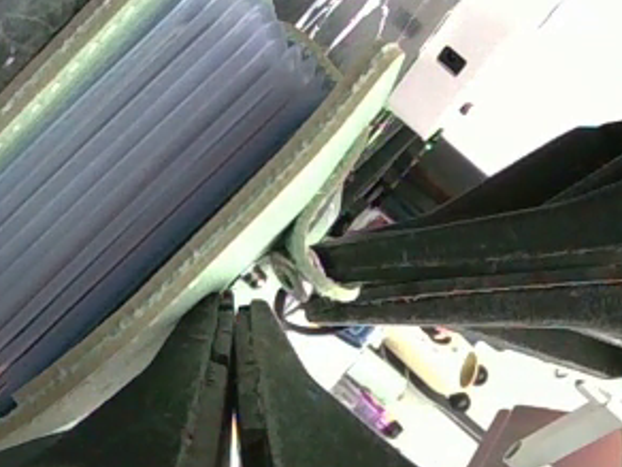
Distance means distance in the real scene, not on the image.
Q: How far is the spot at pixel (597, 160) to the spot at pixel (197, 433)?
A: My estimate is 11.7 cm.
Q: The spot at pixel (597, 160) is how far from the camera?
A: 17.8 cm or so.
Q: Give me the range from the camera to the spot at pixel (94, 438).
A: Approximately 8.6 cm.
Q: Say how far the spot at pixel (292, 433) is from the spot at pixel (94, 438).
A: About 1.9 cm.
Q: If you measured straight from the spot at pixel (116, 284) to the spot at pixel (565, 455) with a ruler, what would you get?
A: I get 107.7 cm.
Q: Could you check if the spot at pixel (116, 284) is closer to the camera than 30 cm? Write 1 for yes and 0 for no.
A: 1
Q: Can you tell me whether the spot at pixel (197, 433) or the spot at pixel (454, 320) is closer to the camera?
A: The spot at pixel (197, 433) is closer.
